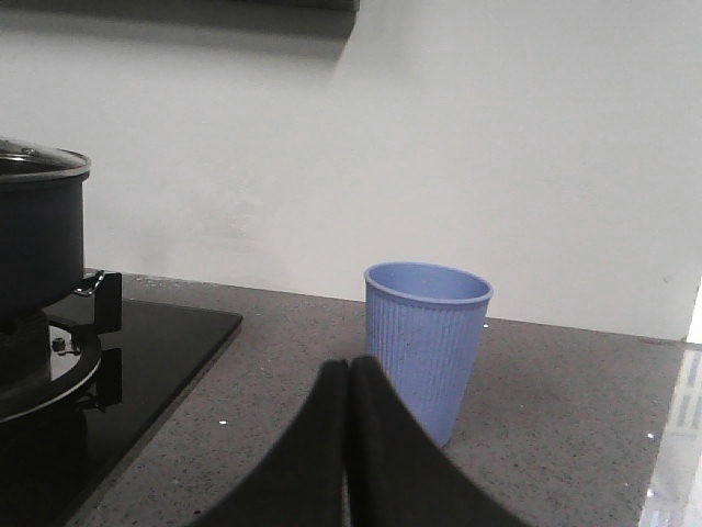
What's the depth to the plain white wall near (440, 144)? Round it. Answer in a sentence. I'd estimate 0.57 m.
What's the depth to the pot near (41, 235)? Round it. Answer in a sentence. I'd estimate 0.33 m.
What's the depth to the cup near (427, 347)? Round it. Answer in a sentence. I'd estimate 0.31 m.
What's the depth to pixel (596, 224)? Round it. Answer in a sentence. I'd estimate 0.57 m.
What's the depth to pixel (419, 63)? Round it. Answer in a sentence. I'd estimate 0.56 m.
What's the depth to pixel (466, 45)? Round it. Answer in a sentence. I'd estimate 0.55 m.
